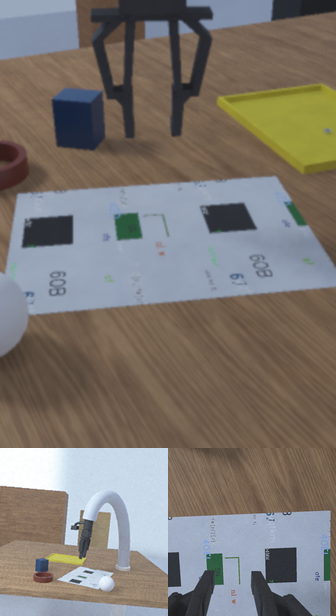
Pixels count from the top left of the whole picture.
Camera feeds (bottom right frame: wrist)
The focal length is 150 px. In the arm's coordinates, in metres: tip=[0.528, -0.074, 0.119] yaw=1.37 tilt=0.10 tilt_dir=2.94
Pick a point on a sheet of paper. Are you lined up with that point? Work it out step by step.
Sheet of paper: at (234, 556)
Going straight down, the gripper lands at: (233, 555)
Offset right in the picture ≈ 0.001 m
Offset up in the picture ≈ -0.002 m
Picture right, in the arm's axes = (cos(yaw), sin(yaw)) = (cos(1.37), sin(1.37)) = (0.199, 0.980)
Picture up, in the arm's axes = (-sin(yaw), cos(yaw)) = (-0.980, 0.199)
Move = offset right * picture right + offset up * picture up = 0.001 * (0.199, 0.980) + (-0.002) * (-0.980, 0.199) = (0.002, 0.001) m
Target = tip + move = (0.528, -0.074) + (0.002, 0.001) = (0.530, -0.073) m
Distance to move = sqrt(0.002^2 + 0.001^2) = 0.002 m
Lined up (within 0.02 m)? 0.002 < 0.02, so yes
